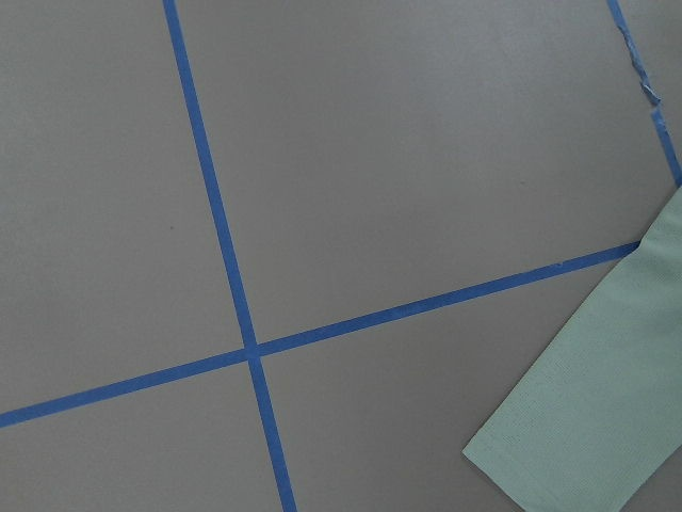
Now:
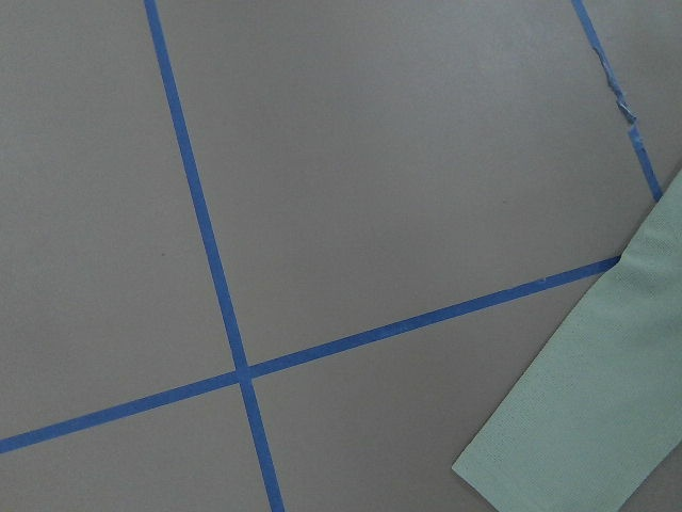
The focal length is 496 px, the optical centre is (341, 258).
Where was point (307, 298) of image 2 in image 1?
[319, 276]
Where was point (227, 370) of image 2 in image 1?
[235, 348]
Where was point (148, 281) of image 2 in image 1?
[156, 254]
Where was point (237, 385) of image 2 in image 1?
[245, 363]
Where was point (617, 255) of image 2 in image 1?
[637, 240]
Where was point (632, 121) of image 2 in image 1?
[656, 103]
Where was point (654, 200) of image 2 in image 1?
[676, 185]
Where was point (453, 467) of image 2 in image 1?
[463, 451]
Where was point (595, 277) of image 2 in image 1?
[613, 263]
